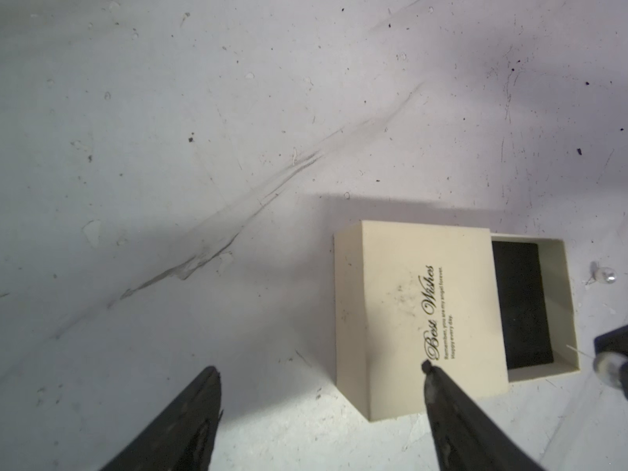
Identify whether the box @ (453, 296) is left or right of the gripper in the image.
right
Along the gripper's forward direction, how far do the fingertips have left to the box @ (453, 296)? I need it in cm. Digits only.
4.1
